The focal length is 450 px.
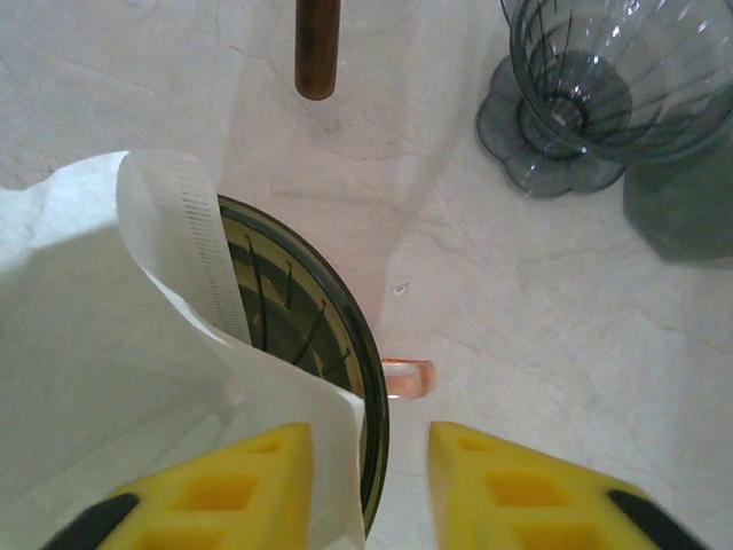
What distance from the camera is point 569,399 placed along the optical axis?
25.7 centimetres

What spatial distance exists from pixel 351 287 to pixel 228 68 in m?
0.156

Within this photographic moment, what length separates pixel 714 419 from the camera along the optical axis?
25.7 cm

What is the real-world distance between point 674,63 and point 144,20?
30.2cm

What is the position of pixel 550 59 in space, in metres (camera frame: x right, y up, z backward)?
(0.102, 0.117, -0.240)

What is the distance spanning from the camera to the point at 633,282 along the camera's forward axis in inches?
10.43

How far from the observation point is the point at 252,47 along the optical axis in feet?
0.915

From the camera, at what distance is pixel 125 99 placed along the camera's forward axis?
0.274 metres

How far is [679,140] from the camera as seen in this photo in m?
0.195

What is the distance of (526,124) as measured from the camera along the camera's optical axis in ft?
0.864

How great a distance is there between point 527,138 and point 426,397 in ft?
0.530

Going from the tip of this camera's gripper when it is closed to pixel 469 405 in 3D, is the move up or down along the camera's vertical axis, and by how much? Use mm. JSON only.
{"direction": "down", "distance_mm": 38}

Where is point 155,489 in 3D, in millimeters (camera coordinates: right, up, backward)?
(-30, -31, -65)

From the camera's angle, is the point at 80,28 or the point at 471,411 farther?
the point at 80,28

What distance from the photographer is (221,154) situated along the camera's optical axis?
0.271 m

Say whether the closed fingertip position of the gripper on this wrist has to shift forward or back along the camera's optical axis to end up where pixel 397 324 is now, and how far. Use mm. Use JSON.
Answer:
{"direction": "forward", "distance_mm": 168}

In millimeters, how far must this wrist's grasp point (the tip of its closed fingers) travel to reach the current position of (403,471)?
177

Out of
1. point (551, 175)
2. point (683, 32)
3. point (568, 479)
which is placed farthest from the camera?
point (551, 175)

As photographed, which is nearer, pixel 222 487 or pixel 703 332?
pixel 222 487

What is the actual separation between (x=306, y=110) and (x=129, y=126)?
0.108 meters

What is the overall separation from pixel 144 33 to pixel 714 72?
1.022ft

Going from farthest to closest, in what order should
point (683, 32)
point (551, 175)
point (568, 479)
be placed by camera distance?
point (551, 175)
point (683, 32)
point (568, 479)

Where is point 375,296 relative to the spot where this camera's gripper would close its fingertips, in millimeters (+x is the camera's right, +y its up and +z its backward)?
(7, 24, -170)

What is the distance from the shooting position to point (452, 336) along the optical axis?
0.261 m

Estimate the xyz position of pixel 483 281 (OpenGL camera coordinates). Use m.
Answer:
(0.072, -0.003, -0.264)

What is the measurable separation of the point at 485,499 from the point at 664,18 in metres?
0.251
